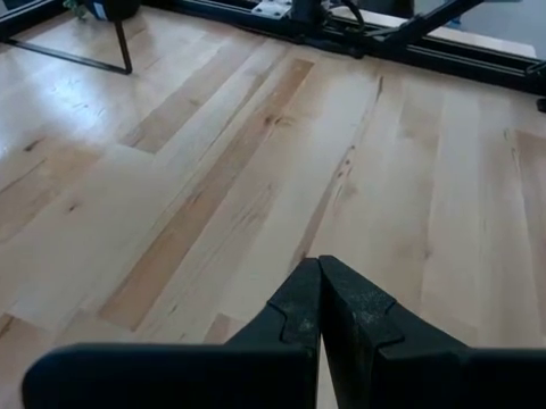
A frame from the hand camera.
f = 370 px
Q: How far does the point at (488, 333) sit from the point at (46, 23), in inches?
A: 27.1
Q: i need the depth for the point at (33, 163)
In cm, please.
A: 35.0
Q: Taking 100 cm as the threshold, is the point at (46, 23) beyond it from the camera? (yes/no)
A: no
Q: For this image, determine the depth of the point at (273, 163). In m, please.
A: 0.370
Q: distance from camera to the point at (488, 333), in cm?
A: 25.9
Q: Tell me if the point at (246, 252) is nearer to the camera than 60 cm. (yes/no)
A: yes
